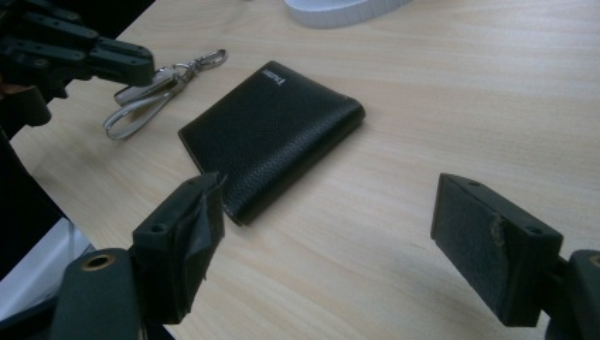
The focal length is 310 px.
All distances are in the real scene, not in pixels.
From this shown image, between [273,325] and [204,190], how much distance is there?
9.0 centimetres

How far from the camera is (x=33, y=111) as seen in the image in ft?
0.709

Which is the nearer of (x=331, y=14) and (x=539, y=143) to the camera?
(x=539, y=143)

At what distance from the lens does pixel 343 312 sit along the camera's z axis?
13.3cm

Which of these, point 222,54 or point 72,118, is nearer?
point 222,54

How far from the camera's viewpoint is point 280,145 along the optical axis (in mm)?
182

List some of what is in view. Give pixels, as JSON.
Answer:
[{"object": "keyring", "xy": [157, 91]}]

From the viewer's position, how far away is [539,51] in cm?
16.0

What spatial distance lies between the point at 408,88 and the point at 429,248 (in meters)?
0.099

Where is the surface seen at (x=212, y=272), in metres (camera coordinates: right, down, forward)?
(-0.049, 0.058, 0.174)

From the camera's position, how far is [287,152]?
17.7 cm

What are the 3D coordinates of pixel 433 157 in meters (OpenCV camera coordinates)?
(0.067, -0.006, 0.154)

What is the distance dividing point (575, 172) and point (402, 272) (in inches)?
3.18

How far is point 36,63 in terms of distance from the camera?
0.207 meters

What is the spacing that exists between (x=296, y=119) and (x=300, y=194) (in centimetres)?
4.7

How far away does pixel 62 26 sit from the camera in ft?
0.753

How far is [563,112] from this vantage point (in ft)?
0.454

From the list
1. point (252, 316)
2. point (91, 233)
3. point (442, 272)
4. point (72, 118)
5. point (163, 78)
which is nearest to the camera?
point (442, 272)
